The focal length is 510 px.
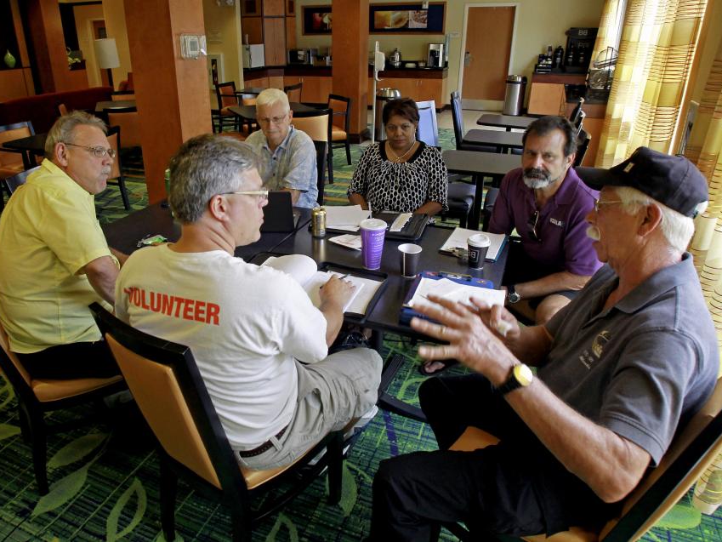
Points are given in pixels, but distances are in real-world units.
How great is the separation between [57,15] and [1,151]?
5.99m

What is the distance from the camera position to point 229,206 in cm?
137

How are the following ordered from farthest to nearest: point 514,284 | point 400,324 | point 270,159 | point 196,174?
1. point 270,159
2. point 514,284
3. point 400,324
4. point 196,174

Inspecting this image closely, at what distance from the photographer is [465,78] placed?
1131 centimetres

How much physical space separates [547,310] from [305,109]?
4.57 metres

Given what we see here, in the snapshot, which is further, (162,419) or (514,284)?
(514,284)

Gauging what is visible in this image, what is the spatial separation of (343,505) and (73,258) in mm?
1345

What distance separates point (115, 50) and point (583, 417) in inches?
351

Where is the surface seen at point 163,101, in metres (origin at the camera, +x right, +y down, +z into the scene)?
(-1.62, -1.39, 4.14)

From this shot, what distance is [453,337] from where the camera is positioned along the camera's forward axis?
3.88 feet

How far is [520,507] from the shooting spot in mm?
1279

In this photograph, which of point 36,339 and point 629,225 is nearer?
point 629,225

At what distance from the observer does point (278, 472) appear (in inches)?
59.8

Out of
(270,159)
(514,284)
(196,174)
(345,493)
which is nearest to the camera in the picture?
(196,174)

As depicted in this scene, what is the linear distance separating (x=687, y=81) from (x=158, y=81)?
378 cm

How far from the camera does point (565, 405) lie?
3.74 feet

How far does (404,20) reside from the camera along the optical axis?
11142 mm

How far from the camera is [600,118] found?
234 inches

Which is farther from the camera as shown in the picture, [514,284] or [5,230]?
[514,284]

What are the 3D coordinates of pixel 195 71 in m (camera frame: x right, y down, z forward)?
(-1.38, -1.65, 4.19)

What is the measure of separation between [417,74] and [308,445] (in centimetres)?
971

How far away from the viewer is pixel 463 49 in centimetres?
1098

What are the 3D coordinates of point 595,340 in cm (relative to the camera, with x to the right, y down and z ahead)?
(62, 18, 136)
